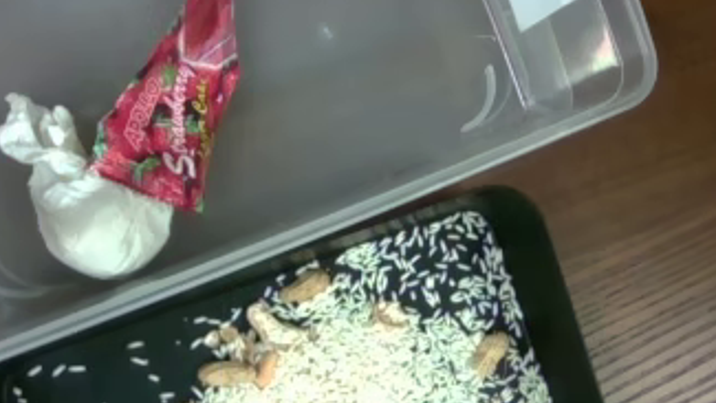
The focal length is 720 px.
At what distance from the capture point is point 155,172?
308 mm

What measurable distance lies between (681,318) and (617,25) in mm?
179

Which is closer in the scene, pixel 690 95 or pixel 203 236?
pixel 203 236

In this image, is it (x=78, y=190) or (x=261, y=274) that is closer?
(x=78, y=190)

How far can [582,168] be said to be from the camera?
0.383m

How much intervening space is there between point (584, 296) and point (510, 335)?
1.87 inches

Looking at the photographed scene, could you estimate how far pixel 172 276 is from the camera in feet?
0.839

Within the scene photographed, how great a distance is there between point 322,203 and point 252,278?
0.050m

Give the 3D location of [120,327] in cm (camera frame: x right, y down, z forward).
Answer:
(-11.0, 5.8, 33.0)

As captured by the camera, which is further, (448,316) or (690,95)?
(690,95)

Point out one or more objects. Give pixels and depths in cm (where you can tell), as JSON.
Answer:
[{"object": "clear tub", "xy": [580, 36]}, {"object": "white tissue", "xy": [84, 201], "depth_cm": 29.7}, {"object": "red wrapper", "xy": [179, 91], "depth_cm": 31.7}]

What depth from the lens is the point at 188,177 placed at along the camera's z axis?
0.316 meters

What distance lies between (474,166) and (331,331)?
4.79 inches

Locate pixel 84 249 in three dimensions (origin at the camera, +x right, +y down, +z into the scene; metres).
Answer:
(-0.114, 0.020, 0.299)

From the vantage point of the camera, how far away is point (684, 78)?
39.8cm

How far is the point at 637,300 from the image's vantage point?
1.257 ft

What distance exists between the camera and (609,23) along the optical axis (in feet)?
0.969

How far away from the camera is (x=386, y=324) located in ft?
1.158
